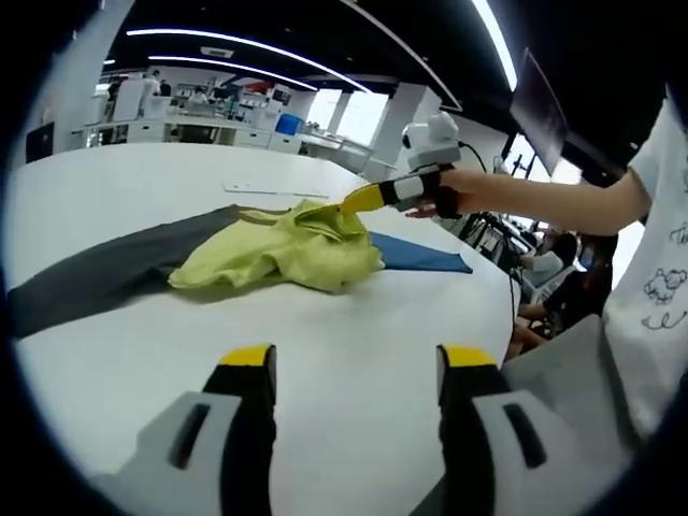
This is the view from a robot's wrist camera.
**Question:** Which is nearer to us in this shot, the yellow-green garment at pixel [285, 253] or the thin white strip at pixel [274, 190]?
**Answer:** The yellow-green garment, it seems.

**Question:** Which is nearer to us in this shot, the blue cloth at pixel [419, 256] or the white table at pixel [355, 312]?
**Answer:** The white table, it seems.

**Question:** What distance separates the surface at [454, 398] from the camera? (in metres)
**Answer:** About 0.069 metres from the camera.

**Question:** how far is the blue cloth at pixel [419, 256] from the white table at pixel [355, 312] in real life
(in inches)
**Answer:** I get 10.8 inches.

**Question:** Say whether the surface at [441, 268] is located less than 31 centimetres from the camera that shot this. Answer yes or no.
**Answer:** no

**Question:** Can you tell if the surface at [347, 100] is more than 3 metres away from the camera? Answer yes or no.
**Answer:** yes

